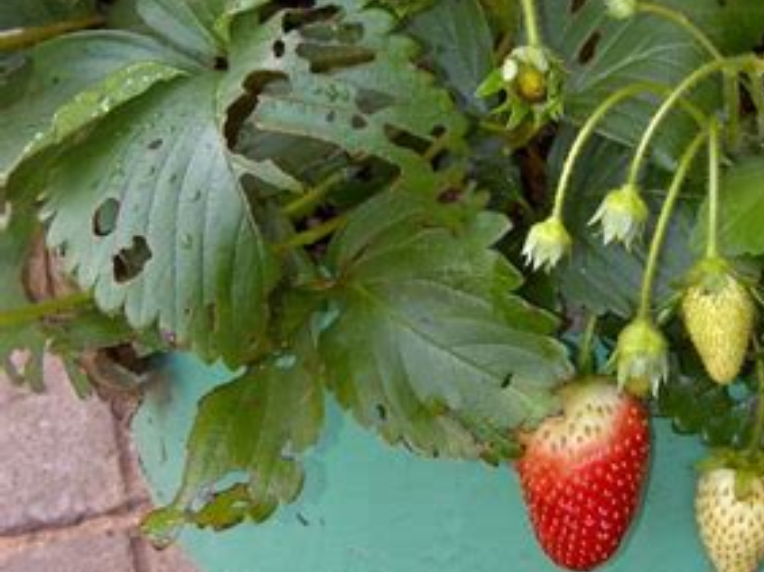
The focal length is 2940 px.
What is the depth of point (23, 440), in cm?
135.6
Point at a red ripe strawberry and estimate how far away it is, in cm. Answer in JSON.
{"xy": [586, 473], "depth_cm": 76.4}
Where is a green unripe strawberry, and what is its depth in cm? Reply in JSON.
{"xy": [740, 516], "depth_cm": 78.1}
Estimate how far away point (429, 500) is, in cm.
81.5
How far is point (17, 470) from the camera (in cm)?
133.5
